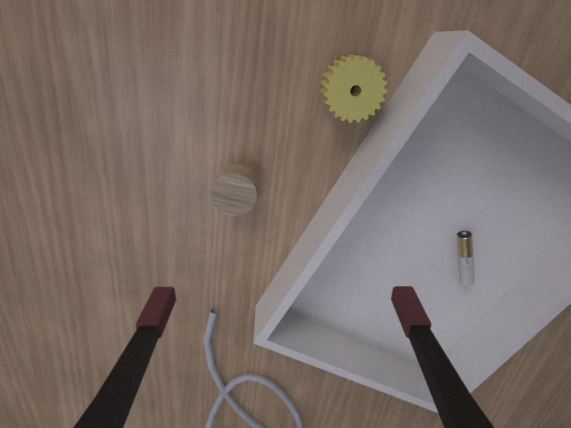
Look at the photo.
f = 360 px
### Could you tell me how far apart the gear seen at x=361, y=93 and point x=373, y=181 really are?
The distance from the gear seen at x=361, y=93 to point x=373, y=181 is 5.1 cm.

### Let me know the depth of point x=407, y=269.
The distance between the lens and point x=407, y=269 is 28.1 cm.

### I'm trying to tell which is farther from the camera, the battery seen at x=466, y=257 or the gear seen at x=361, y=93.
In this photo, of the battery seen at x=466, y=257 and the gear seen at x=361, y=93, the more distant one is the battery.

### How far away does the tray seen at x=415, y=218 sit from the point where this was shot?
The distance from the camera to the tray seen at x=415, y=218 is 26.1 cm.

### Report the depth value at point x=216, y=311.
The camera is separated from point x=216, y=311 by 29.7 cm.

### Which one is closer to the lens, point x=373, y=181 or point x=388, y=169, in this image?
Between point x=373, y=181 and point x=388, y=169, the one closer to the camera is point x=373, y=181.

### From the camera, how far is point x=448, y=113?
The range from the camera to point x=448, y=113 is 22.9 cm.

### What's the distance to point x=183, y=347 from the camera position?
In camera coordinates, point x=183, y=347 has a depth of 31.4 cm.

